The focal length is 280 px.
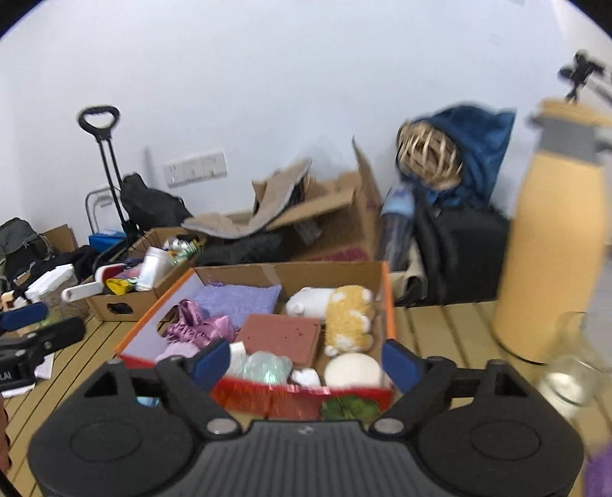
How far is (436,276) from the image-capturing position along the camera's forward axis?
15.65 inches

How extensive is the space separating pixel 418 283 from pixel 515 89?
2.854 feet

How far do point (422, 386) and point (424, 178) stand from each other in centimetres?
75.0

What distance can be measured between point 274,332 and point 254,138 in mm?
733

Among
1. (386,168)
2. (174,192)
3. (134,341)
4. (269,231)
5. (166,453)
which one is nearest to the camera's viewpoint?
(166,453)

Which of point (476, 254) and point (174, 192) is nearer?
point (476, 254)

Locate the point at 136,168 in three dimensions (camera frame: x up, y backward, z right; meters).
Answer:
(0.429, -0.927, -0.679)

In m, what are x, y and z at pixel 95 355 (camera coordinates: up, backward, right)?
(-0.142, -0.392, -0.381)

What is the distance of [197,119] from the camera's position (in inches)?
32.42

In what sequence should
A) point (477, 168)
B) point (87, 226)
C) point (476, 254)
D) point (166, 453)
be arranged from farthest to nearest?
1. point (87, 226)
2. point (477, 168)
3. point (476, 254)
4. point (166, 453)

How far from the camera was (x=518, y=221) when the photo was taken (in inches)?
10.25

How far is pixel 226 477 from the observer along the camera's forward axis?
4.0 centimetres

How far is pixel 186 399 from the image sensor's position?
0.066 m

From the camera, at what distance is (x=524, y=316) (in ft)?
0.868

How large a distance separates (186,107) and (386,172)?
72.6cm

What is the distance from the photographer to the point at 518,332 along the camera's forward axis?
27.5 cm

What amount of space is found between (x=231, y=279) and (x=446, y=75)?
0.881 metres

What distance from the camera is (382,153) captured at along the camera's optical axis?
822mm

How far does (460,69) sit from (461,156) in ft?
1.196

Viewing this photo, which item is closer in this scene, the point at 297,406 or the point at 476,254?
the point at 297,406

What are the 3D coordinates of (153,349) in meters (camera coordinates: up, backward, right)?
(-0.102, -0.346, -0.214)

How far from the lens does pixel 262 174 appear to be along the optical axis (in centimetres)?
90.7

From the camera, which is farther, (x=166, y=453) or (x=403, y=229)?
(x=403, y=229)
